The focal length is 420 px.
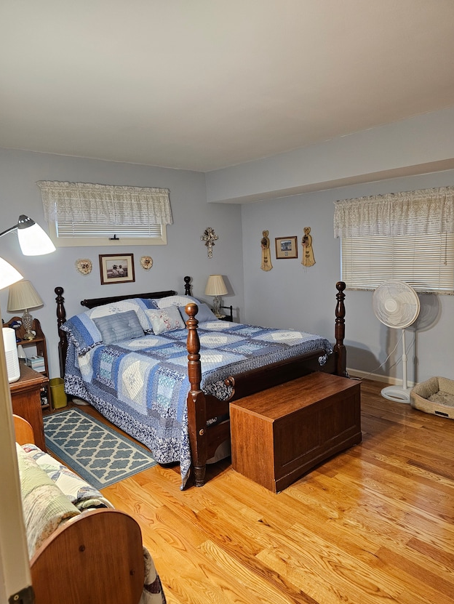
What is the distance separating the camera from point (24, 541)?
0.57 m

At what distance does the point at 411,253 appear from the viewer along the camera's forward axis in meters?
4.22

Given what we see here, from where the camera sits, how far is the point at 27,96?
2.62 metres

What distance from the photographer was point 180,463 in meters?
2.94

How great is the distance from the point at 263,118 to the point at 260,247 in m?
2.55

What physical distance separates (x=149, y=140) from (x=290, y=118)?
1264 millimetres

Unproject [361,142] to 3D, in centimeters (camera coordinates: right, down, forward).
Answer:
(118, -141, 371)

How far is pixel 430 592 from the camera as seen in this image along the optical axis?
1834 millimetres

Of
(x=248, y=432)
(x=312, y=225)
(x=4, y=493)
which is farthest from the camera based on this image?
(x=312, y=225)

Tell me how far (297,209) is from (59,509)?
4.50 metres

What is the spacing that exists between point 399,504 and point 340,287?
1.88 meters

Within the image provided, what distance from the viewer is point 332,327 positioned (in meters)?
4.99

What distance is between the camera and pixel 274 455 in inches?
102

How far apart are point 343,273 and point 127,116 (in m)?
2.87

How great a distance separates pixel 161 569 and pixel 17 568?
175cm

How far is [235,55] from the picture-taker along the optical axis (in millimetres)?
2182

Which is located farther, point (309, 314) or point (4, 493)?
point (309, 314)

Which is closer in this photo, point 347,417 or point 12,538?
point 12,538

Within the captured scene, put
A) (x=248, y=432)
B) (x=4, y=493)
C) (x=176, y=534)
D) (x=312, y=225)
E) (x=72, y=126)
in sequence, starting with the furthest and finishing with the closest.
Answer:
(x=312, y=225)
(x=72, y=126)
(x=248, y=432)
(x=176, y=534)
(x=4, y=493)

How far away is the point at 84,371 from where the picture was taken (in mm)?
3921

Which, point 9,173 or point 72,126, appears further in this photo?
point 9,173

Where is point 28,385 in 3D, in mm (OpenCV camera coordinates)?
(-1098, 462, 2324)

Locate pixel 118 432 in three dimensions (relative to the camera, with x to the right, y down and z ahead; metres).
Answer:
(-0.92, 1.11, 3.57)
